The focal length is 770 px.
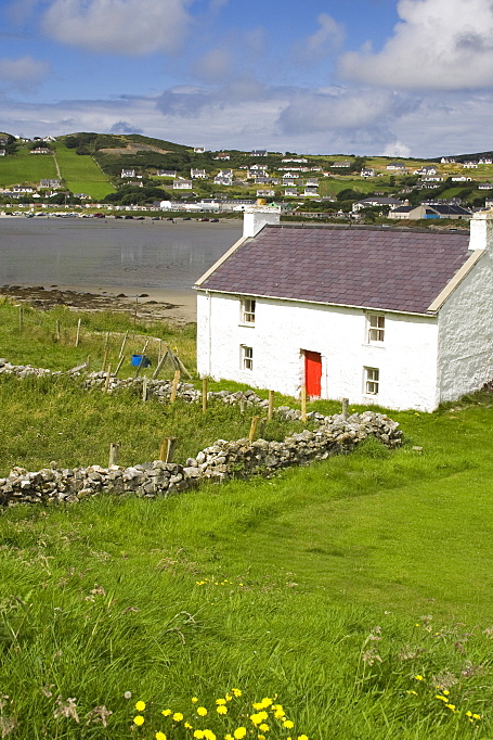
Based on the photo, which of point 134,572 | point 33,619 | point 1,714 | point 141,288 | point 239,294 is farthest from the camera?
point 141,288

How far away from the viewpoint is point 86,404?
79.4 feet

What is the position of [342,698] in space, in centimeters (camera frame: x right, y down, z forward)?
(75, 253, 607)

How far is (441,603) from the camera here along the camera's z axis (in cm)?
1113

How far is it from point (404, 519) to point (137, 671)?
1035 centimetres

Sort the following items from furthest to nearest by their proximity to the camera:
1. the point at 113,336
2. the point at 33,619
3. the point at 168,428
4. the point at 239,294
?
the point at 113,336, the point at 239,294, the point at 168,428, the point at 33,619

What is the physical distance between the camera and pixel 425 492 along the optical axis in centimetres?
1736

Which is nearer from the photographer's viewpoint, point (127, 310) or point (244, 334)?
point (244, 334)

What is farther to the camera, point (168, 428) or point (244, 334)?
point (244, 334)

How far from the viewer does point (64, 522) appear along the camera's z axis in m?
13.6

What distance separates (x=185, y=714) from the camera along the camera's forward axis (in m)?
5.47

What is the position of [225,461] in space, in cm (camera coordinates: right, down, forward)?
(-46, 205, 1745)

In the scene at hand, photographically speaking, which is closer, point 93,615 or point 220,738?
point 220,738

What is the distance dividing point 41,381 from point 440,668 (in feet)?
71.4

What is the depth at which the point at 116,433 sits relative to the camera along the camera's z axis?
21.0m

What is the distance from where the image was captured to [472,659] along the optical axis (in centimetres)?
770

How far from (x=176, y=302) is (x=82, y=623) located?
56150 millimetres

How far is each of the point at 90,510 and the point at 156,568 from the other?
13.8 feet

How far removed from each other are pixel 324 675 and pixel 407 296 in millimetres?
19681

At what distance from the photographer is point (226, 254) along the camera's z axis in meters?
31.7

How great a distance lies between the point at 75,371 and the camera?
28838 millimetres

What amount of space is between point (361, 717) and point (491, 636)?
3.74 m

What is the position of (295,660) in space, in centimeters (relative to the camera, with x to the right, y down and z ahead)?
(42, 251, 681)
